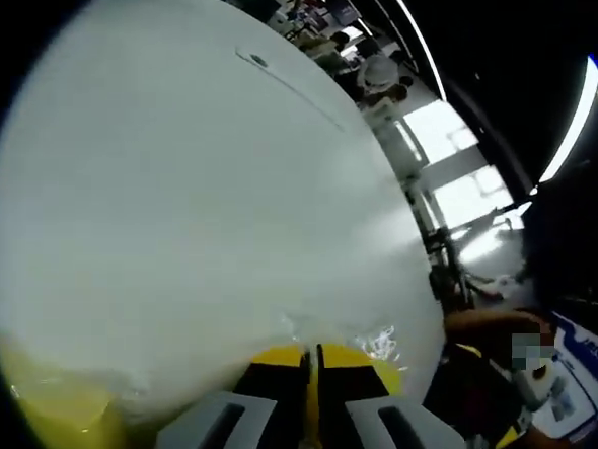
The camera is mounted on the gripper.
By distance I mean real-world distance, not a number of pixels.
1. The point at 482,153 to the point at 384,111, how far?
370.7 centimeters
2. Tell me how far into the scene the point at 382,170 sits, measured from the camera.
58.2 centimeters
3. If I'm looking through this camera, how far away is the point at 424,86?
361.6 centimeters
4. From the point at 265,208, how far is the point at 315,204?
7.1 centimeters
